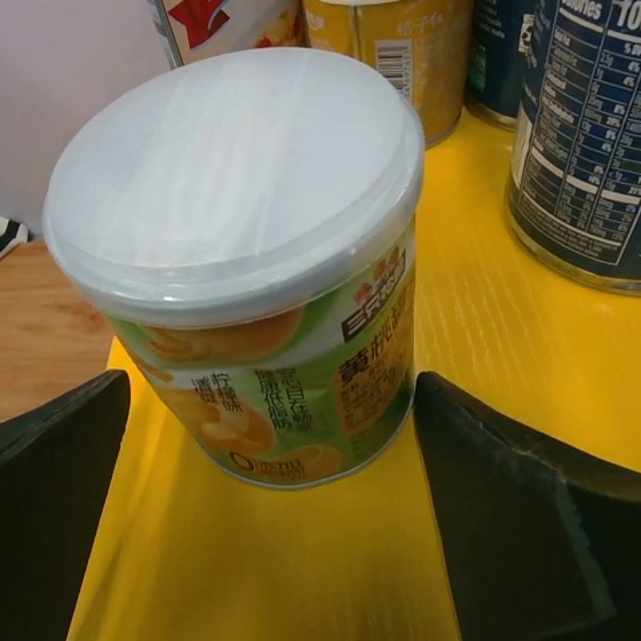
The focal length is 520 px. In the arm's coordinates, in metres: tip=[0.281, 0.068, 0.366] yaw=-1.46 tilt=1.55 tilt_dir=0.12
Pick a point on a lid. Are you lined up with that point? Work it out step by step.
Lid: at (250, 176)
Going straight down, the gripper lands at: (270, 385)
Error right in the picture ≈ 0.012 m (measured parallel to the ground, though from here the point appears left of the landing spot)
Error up in the picture ≈ -0.003 m
Picture right, in the arm's axes = (cos(yaw), sin(yaw)) = (cos(-1.46), sin(-1.46)) = (0.111, -0.994)
Picture up, in the arm's axes = (-sin(yaw), cos(yaw)) = (0.994, 0.111)
Move = error right × picture right + error up × picture up = 0.012 × (0.111, -0.994) + (-0.003) × (0.994, 0.111) = (-0.002, -0.012) m
Goal = tip + move = (0.281, 0.068) + (-0.002, -0.012) = (0.279, 0.056) m
Distance to move = √((-0.002)² + (-0.012)²) = 0.012 m
Lined up (within 0.02 m)? 0.012 < 0.02, so yes
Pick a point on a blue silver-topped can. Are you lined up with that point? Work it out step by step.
Blue silver-topped can: at (614, 186)
Going straight down, the gripper lands at: (270, 385)
Error right in the picture ≈ 0.099 m
Error up in the picture ≈ 0.035 m
Picture right, in the arm's axes = (cos(yaw), sin(yaw)) = (cos(-1.46), sin(-1.46)) = (0.111, -0.994)
Picture up, in the arm's axes = (-sin(yaw), cos(yaw)) = (0.994, 0.111)
Move = error right × picture right + error up × picture up = 0.099 × (0.111, -0.994) + 0.035 × (0.994, 0.111) = (0.046, -0.095) m
Goal = tip + move = (0.281, 0.068) + (0.046, -0.095) = (0.327, -0.027) m
Distance to move = √(0.046² + (-0.095)²) = 0.106 m
Lined up (within 0.02 m)? 0.106 ≥ 0.02, so no
